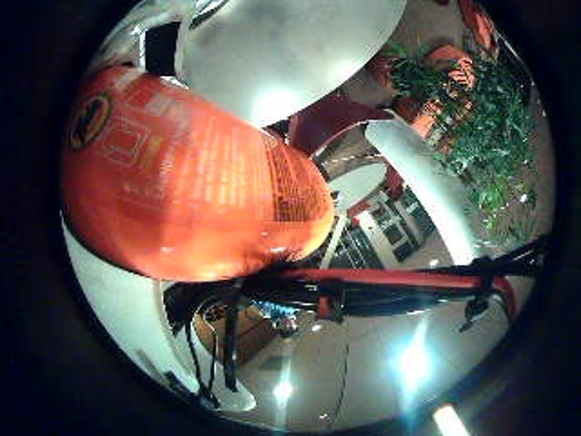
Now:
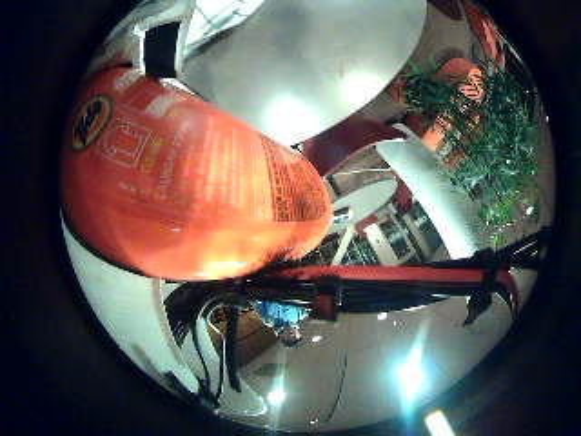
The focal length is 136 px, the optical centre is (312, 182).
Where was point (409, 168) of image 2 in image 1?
[398, 153]
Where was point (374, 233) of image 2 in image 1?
[367, 220]
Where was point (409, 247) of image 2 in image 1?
[402, 234]
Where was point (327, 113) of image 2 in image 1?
[309, 91]
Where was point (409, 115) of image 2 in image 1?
[397, 100]
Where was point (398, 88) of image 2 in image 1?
[385, 72]
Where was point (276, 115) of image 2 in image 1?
[257, 96]
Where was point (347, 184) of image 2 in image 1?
[338, 170]
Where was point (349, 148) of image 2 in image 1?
[335, 130]
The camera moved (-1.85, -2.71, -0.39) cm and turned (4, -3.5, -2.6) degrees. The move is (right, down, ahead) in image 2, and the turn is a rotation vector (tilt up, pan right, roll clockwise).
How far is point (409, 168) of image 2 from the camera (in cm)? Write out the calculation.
Match in image 1: (398, 153)
Lens distortion: too large to triangulate
Estimated depth ≈ 130.1 cm
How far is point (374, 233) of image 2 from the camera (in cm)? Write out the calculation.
Match in image 1: (367, 220)
Lens distortion: too large to triangulate
Estimated depth ≈ 384.2 cm
